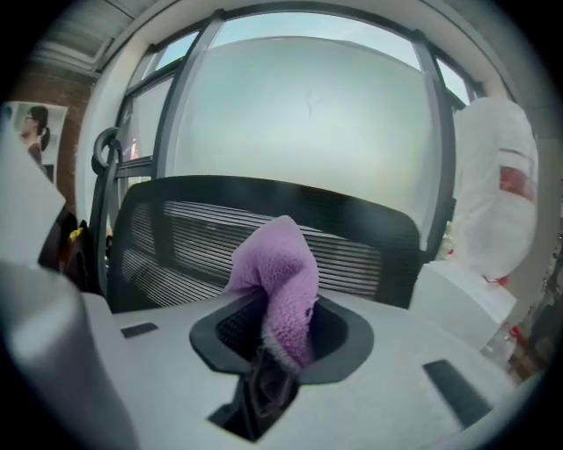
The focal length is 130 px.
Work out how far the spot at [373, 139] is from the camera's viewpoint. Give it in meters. ~0.532 m.
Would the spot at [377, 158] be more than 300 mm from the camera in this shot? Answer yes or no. Yes.
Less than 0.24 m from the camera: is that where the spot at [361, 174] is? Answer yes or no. No.
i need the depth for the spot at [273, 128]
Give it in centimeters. ~58.2 cm.
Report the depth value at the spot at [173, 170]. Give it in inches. ~27.6 in.
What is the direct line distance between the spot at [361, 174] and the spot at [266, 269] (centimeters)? ~68.7 cm.
